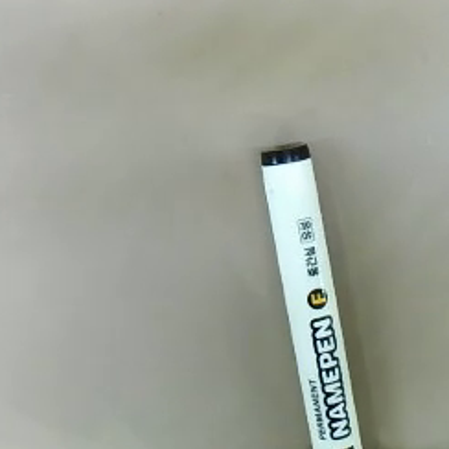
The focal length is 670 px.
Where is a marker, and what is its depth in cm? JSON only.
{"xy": [287, 168], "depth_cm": 12.6}
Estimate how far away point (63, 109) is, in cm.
12.9
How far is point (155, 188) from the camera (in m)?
0.135
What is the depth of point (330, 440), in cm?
14.1
